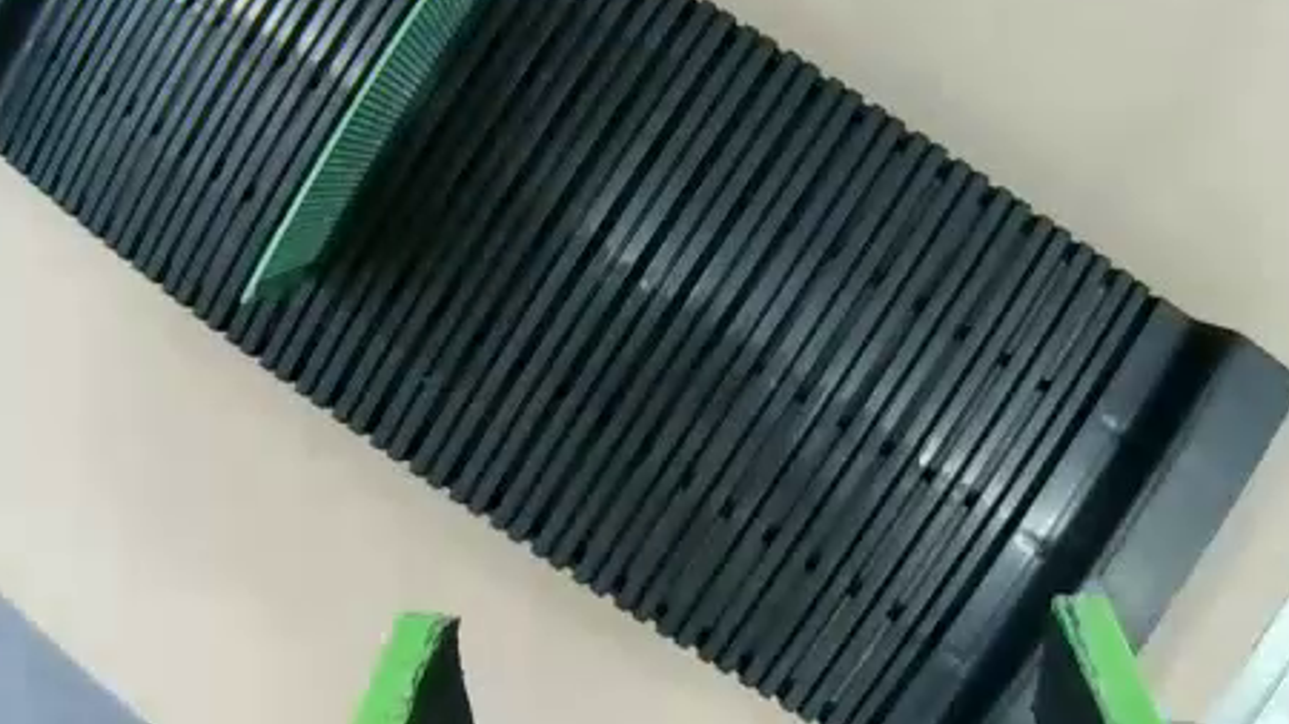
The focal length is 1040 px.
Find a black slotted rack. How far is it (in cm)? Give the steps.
Pixel: (660, 296)
Edges: (435, 482), (733, 20)
Size in pixels = √((733 − 435)² + (482 − 20)²) = 550 px
Physical size ≈ 17.2 cm
Distance from the camera = focal length × physical size / size in pixels = 1040 × 17.2 / 550 = 32.5 cm
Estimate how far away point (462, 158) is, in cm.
31.2
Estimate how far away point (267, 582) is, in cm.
33.4
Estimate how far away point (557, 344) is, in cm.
31.5
